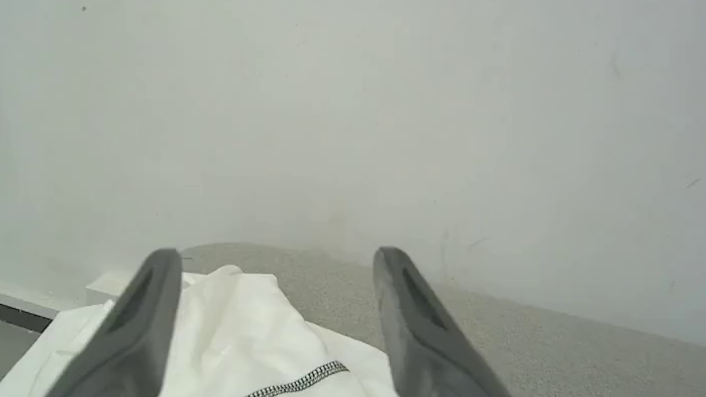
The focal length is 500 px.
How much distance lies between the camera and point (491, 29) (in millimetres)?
552

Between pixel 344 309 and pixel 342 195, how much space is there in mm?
243

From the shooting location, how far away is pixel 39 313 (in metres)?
0.85

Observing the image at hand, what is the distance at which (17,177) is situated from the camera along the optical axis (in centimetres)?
74.6

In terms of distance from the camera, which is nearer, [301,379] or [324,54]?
[301,379]

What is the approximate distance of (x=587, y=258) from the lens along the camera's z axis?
62.9cm

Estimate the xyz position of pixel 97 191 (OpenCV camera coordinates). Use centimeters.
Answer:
(-39.3, -1.0, 72.8)

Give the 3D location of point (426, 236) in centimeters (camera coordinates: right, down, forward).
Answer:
(9.2, 5.0, 65.8)

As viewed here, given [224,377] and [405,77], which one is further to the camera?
[405,77]

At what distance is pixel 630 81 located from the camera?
54.8 centimetres

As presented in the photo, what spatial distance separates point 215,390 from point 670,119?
1.731 feet

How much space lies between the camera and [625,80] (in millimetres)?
548

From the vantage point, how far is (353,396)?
299 mm

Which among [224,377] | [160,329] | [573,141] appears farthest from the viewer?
[573,141]

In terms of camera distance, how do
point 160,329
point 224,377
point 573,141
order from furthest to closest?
point 573,141
point 224,377
point 160,329

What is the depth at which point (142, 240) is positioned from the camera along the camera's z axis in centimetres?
74.6

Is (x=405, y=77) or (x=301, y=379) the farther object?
(x=405, y=77)

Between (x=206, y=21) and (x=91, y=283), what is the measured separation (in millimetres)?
473

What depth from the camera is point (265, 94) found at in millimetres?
624

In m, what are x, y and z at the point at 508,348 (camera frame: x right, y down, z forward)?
(0.123, 0.120, 0.417)

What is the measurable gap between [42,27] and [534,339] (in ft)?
2.33

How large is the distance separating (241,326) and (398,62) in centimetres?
36.3

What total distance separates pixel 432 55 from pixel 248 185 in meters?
0.29
